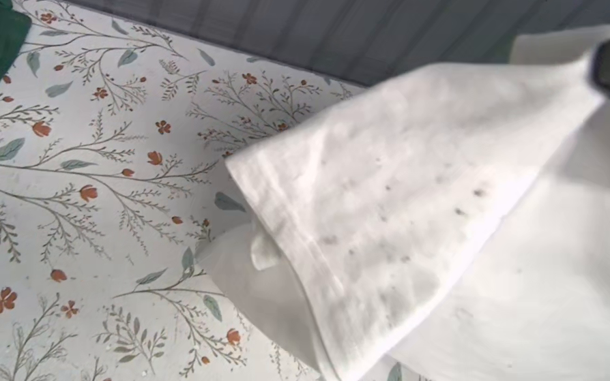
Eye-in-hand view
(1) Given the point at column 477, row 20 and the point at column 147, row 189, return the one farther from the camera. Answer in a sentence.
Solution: Out of the point at column 477, row 20 and the point at column 147, row 189, the one further from the camera is the point at column 477, row 20.
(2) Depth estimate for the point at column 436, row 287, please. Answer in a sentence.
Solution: From the viewpoint of this photo, the point at column 436, row 287 is 20.0 cm away.
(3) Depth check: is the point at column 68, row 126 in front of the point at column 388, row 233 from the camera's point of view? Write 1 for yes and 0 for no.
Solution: 0
